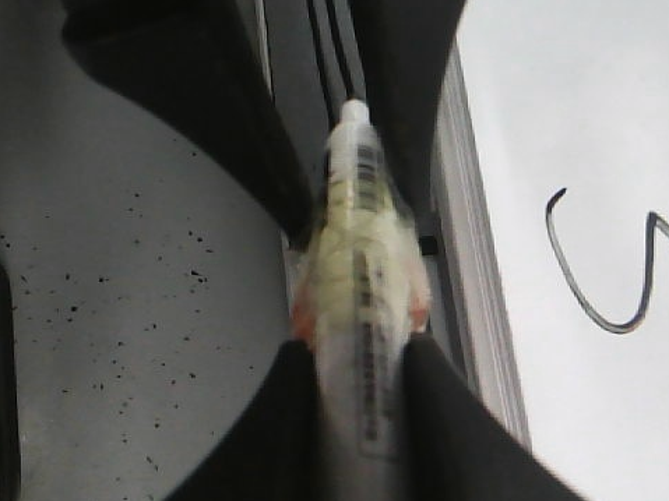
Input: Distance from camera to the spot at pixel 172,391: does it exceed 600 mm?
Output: Yes.
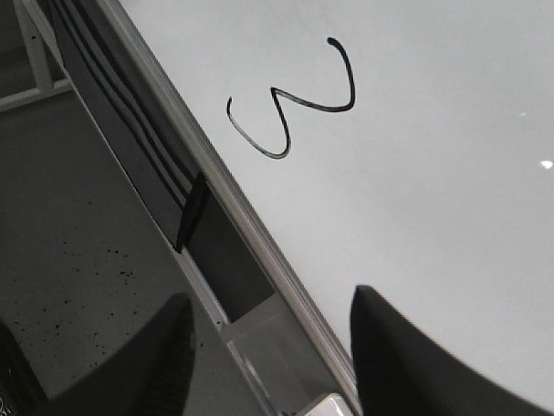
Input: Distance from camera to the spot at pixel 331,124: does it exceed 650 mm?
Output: No.
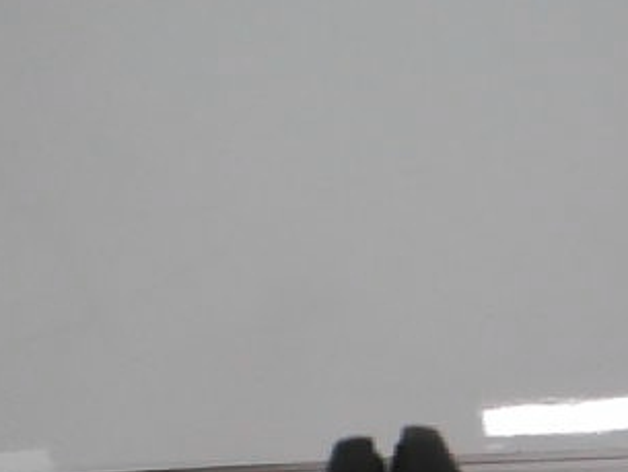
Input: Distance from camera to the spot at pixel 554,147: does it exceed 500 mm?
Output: No.
